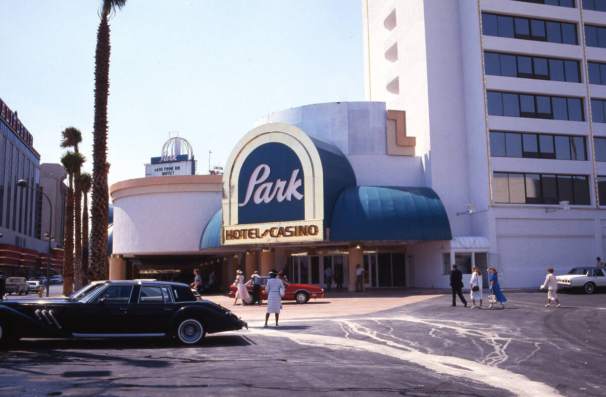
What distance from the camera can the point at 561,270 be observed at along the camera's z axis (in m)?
34.9

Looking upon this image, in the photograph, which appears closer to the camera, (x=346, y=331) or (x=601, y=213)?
(x=346, y=331)

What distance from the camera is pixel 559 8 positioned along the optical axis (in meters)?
37.2

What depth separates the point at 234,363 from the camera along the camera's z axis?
988 cm

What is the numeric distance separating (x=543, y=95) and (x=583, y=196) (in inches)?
298

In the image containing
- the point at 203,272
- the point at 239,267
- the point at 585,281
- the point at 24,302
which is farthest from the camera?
the point at 203,272

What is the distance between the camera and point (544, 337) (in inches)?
531

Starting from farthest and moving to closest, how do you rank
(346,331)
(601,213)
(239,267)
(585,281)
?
(239,267), (601,213), (585,281), (346,331)

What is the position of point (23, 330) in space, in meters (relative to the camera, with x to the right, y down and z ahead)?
(-6.04, 2.86, 11.34)

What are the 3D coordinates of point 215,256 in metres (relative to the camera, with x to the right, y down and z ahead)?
(-8.16, 5.42, 49.06)

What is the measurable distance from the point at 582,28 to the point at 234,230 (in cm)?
2870

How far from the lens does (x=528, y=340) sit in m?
13.0

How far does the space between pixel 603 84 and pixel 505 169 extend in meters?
11.1

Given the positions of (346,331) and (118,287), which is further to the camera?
(346,331)

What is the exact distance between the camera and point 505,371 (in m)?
9.36

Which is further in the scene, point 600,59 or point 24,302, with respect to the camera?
point 600,59

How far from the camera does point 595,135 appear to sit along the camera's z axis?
122ft

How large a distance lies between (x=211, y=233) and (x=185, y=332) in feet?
81.7

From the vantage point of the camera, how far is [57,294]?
4591 centimetres

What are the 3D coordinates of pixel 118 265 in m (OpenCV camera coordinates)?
(-16.22, 5.89, 46.12)

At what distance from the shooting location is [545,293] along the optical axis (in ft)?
95.7

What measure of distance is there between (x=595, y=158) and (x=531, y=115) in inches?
225

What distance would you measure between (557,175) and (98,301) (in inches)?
1286
